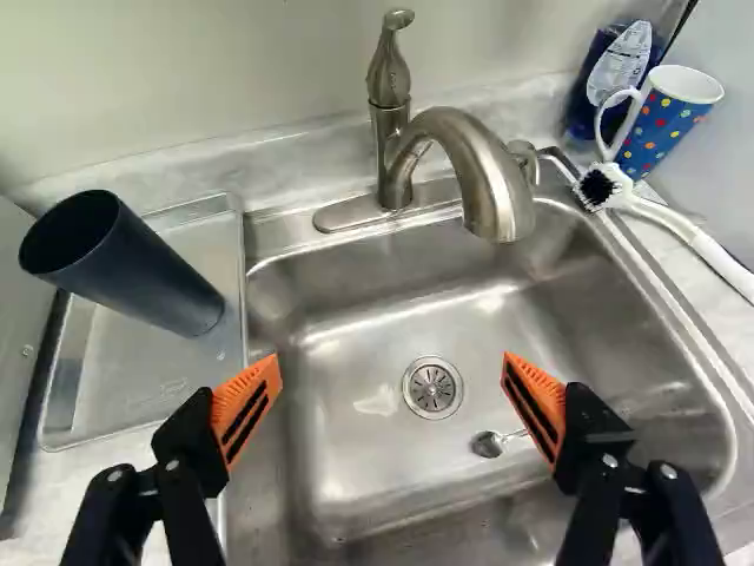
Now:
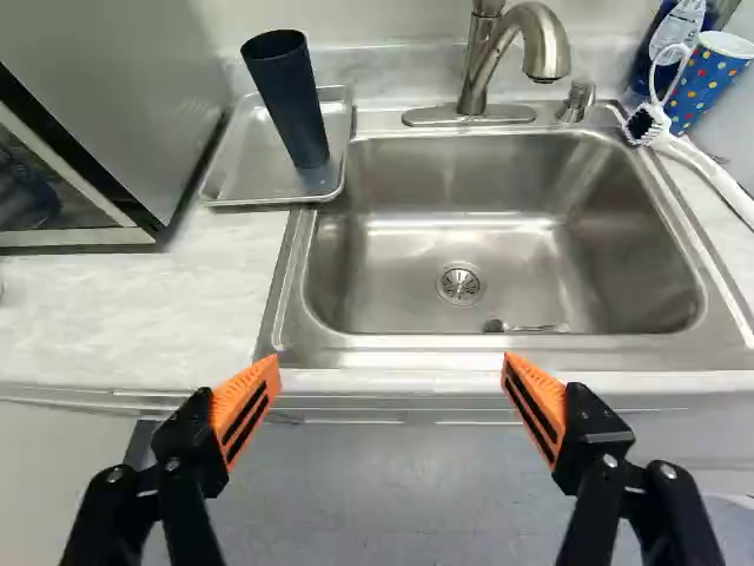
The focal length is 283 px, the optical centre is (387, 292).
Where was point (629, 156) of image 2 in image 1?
[591, 225]
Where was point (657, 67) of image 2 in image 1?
[603, 114]
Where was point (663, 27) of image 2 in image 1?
[602, 65]
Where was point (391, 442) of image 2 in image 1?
hidden
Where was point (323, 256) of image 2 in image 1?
[246, 469]
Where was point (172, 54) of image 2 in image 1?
out of view
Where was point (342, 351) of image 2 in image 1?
out of view
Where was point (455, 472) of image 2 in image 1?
hidden
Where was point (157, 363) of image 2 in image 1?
out of view
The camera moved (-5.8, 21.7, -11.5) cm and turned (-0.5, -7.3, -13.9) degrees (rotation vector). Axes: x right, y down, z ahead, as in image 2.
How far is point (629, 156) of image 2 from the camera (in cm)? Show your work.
Match in image 1: (591, 225)
Lens distortion: small
Without the rotation = (591, 225) rotated by (0.5, 7.3, 13.9) degrees = (664, 276)
Parallax in y = 276 - 156 = 120 px
Pixels from centre = 276 - 292 = -16 px
Depth = (focal length × move down - pixels from centre × move ahead) / parallax = (283 × 21.7 - (-16) × (-11.5)) / 120 = (6141.1 - 184) / 120 = 5957.1 / 120 = 49.6 cm
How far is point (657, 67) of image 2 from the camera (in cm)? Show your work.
Match in image 1: (603, 114)
Lens distortion: too large to triangulate
Estimated depth ≈ 48.8 cm
